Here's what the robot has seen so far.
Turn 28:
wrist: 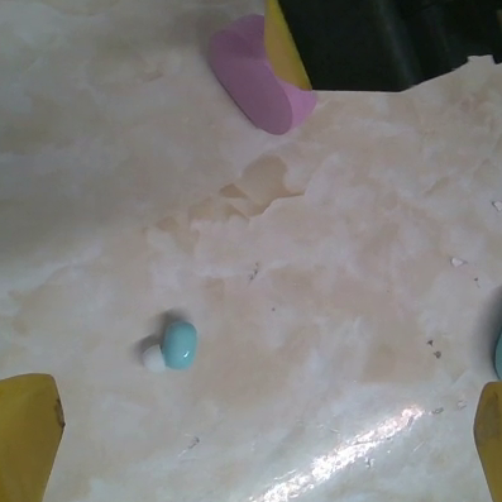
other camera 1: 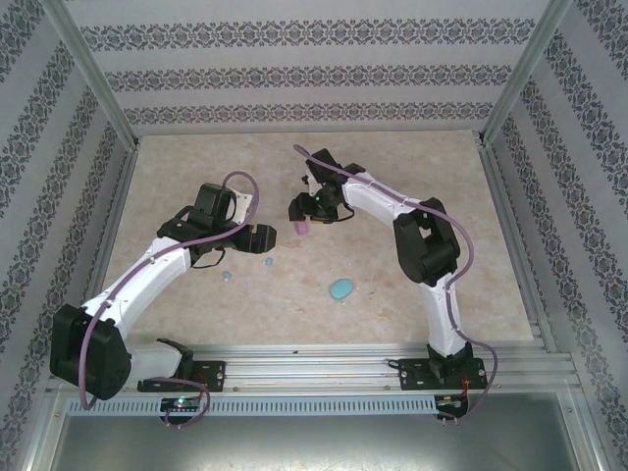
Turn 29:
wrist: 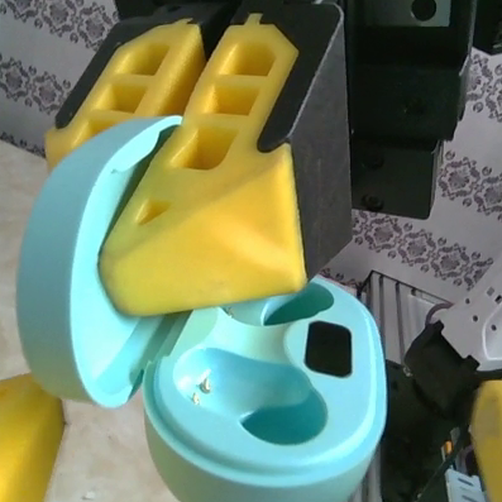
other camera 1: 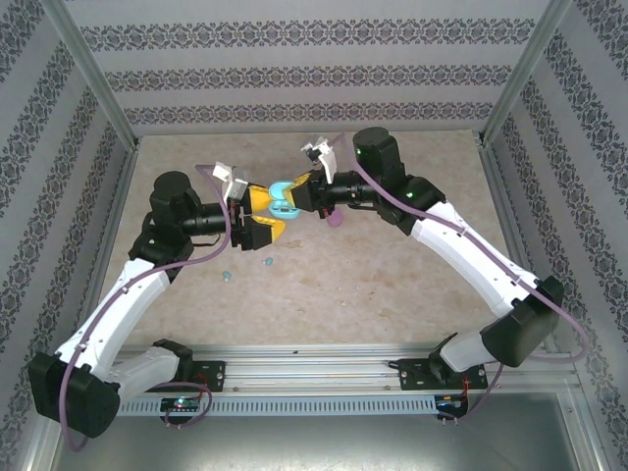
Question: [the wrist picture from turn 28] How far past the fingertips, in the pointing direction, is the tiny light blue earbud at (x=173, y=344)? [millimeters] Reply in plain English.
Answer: Along the gripper's pointing direction, the tiny light blue earbud at (x=173, y=344) lies ahead of the fingertips by 105 mm.

